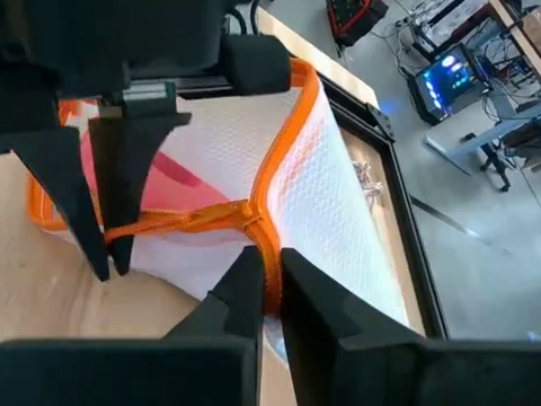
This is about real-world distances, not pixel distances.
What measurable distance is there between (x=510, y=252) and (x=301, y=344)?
3872 mm

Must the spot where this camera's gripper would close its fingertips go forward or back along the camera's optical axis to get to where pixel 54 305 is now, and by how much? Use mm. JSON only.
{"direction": "forward", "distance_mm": 111}

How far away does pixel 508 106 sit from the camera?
10.748 ft

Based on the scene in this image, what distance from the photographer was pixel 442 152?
3401 millimetres

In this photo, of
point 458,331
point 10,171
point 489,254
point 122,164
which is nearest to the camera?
point 122,164

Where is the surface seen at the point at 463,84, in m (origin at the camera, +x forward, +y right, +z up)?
(3.418, 1.726, 1.070)

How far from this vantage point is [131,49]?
0.10 metres

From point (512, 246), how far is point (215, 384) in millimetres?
4037

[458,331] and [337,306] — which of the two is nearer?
[337,306]

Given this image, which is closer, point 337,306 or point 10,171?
point 337,306

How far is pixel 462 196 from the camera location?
3.26m

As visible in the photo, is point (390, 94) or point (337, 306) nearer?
point (337, 306)

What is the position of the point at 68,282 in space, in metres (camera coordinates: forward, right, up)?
(0.232, -0.136, -0.054)

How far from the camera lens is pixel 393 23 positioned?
407.6 centimetres

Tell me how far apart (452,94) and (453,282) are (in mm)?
1902

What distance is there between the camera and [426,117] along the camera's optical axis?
3.55 m

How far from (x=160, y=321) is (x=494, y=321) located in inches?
110.55

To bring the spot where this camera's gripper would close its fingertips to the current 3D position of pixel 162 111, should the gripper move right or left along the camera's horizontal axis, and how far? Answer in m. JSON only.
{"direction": "left", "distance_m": 0.044}

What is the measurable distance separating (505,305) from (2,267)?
3210 millimetres

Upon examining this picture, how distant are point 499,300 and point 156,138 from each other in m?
3.17

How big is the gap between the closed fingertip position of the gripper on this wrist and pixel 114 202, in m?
0.08

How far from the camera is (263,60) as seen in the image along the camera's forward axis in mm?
161

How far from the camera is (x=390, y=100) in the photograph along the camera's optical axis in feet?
10.63

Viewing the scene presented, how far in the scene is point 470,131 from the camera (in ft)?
11.80

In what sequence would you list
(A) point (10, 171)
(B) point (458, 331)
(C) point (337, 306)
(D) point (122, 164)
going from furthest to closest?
1. (B) point (458, 331)
2. (A) point (10, 171)
3. (D) point (122, 164)
4. (C) point (337, 306)

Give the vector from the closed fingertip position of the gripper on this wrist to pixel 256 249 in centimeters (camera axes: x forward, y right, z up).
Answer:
(-1.0, -0.4, 0.5)

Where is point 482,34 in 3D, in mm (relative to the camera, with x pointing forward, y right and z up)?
(3469, 1921, 1534)
